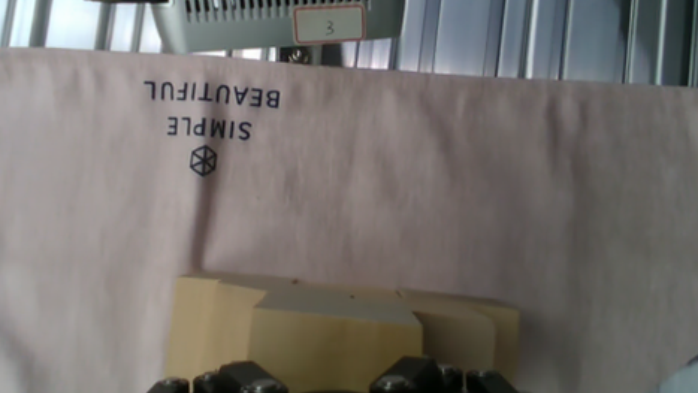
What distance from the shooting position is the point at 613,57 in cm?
42.1

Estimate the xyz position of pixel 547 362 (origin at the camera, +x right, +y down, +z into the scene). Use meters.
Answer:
(0.119, 0.099, 0.408)

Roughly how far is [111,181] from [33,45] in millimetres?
99

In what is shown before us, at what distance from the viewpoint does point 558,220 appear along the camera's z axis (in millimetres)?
411

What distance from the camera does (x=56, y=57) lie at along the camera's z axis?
0.404 metres

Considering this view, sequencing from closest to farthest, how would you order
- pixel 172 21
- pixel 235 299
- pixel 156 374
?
pixel 172 21
pixel 235 299
pixel 156 374

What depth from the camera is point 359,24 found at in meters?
0.232

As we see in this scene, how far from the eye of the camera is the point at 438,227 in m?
0.410

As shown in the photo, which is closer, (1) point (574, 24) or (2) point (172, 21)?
(2) point (172, 21)

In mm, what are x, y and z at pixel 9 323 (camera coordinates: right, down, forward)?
(-201, 75, 401)

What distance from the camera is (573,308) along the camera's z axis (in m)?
0.409

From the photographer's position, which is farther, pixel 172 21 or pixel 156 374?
pixel 156 374

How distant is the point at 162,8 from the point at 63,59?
0.210 m

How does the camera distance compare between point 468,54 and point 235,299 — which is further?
point 468,54

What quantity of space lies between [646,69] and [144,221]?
32.2 cm

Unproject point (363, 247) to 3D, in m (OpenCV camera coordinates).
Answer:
(0.009, 0.031, 0.409)

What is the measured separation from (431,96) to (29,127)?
24.4cm

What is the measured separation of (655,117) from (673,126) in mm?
12

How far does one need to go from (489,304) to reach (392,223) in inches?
2.91

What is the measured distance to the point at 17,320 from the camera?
401 millimetres

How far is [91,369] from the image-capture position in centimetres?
40.0

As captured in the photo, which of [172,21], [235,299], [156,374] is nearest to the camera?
[172,21]

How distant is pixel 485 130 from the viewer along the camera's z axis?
412 mm
